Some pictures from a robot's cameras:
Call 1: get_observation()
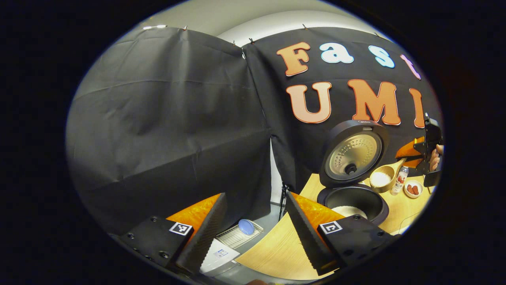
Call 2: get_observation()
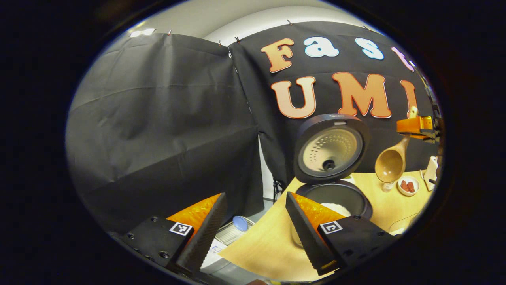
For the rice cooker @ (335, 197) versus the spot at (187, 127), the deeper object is the spot at (187, 127).
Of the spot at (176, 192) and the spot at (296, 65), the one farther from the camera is the spot at (296, 65).
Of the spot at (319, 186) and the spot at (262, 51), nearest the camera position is the spot at (319, 186).
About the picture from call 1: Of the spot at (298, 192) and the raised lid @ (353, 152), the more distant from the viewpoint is the spot at (298, 192).
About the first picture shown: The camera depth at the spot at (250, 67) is 97.4 cm.
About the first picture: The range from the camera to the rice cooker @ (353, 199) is 32.3 cm.
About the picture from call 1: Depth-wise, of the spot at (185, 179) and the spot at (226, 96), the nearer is the spot at (185, 179).
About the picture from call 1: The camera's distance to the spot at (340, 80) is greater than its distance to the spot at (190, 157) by 8.2 cm.
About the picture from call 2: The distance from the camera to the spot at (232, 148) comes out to 83.6 cm.
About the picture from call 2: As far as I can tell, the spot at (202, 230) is 6.7 cm from the camera.
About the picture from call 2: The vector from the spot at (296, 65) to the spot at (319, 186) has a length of 85.9 cm.
